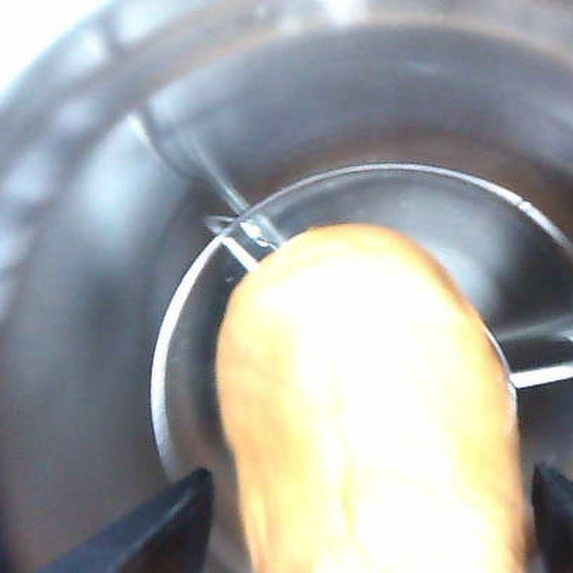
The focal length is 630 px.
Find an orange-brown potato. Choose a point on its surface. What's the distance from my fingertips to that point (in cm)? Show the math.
Where the fingertips would meet: pixel (376, 488), depth ≈ 12.3 cm
Orange-brown potato: pixel (368, 401), depth ≈ 10.3 cm
Forward = object depth - fingertip depth = 10.3 - 12.3 = -2.0 cm
Right of the fingertips ≈ -0.2 cm
Down from the fingertips ≈ -1.9 cm
Distance = √(forward² + right² + down²) = √((-2.0)² + (-0.2)² + (-1.9)²) = 2.8 cm
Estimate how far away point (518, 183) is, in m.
0.19
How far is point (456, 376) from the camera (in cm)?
10.8
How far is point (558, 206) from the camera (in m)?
0.19
